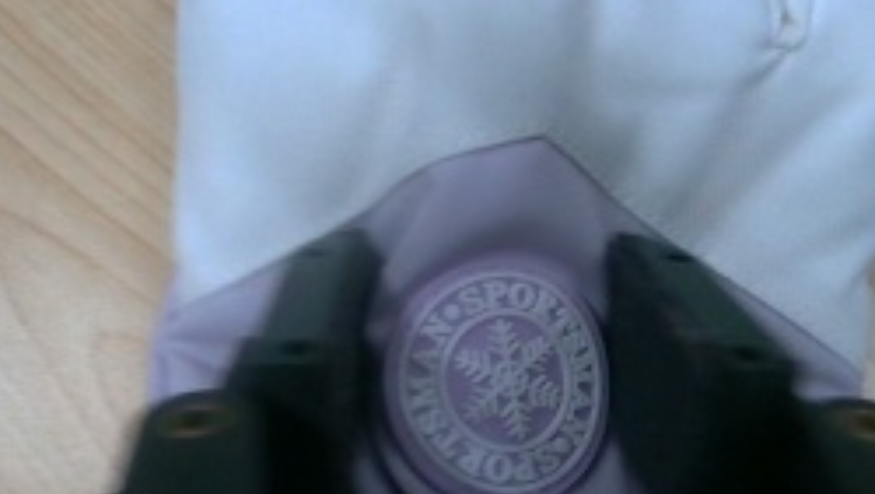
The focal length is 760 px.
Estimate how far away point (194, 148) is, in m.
0.114
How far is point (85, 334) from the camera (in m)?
0.122
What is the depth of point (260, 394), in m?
0.072
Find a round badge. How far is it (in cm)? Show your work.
Position in the image: (498, 394)
Opposite edges: (386, 383), (603, 383)
Size in the image = 603 - 386 = 217 px
Real size ≈ 2.7 cm
Distance = focal length * real size / size in the image = 760 * 2.7 / 217 = 9.5 cm
